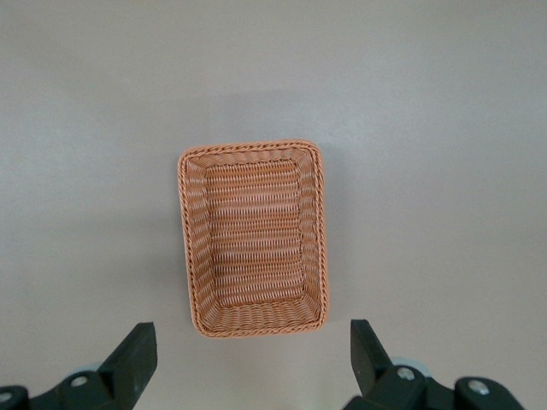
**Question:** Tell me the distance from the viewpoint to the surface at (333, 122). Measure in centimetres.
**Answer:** 60.5 cm.

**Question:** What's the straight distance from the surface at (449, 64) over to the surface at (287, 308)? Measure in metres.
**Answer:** 0.541 m.

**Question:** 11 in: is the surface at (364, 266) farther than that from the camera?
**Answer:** Yes.

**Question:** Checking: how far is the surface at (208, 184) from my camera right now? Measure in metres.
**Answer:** 0.614 m.

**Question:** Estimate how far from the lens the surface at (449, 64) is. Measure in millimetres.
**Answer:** 592 mm.

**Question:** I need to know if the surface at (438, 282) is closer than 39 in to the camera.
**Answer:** Yes.

